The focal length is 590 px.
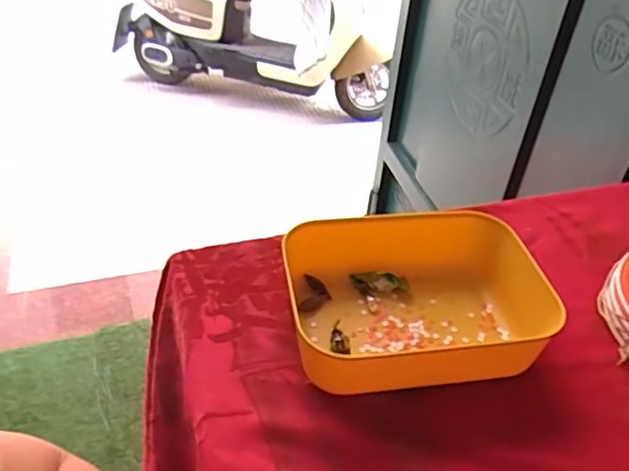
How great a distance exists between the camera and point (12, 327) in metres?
1.56

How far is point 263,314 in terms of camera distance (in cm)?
47.1

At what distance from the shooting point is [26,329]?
61.15 inches

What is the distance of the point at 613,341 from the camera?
47.0cm

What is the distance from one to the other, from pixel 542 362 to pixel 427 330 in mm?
88

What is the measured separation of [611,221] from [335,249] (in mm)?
312

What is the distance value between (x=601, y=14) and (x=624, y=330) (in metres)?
0.46

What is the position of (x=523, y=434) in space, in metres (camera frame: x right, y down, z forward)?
(0.142, 0.135, 0.397)

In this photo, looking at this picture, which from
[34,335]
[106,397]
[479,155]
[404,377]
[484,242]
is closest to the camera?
[404,377]

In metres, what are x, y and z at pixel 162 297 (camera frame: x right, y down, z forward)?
(-0.134, 0.055, 0.518)

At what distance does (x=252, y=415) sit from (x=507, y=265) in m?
0.24

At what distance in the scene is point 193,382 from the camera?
16.46 inches

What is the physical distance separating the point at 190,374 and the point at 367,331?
0.454 ft

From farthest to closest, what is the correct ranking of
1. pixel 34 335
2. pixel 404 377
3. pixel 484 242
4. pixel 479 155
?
1. pixel 34 335
2. pixel 479 155
3. pixel 484 242
4. pixel 404 377

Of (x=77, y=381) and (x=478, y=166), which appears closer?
(x=478, y=166)

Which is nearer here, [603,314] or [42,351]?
[603,314]

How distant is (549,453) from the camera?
0.39 metres

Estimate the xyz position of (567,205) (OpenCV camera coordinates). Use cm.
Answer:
(26.8, -3.2, 62.3)

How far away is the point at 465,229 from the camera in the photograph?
489mm

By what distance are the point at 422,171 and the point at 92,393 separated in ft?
2.98

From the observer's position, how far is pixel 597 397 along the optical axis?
42.7 cm

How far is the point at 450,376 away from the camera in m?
0.41

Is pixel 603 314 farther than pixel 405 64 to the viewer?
No
